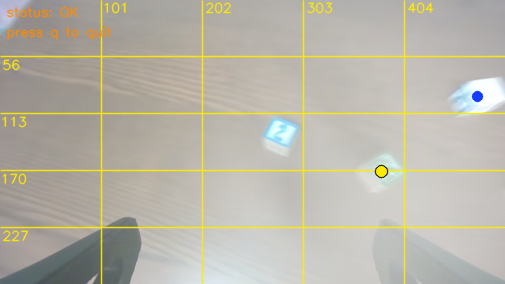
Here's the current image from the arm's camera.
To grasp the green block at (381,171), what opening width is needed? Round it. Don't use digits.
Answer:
Five centimetres.
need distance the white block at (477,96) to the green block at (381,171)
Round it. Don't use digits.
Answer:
Fourteen centimetres.
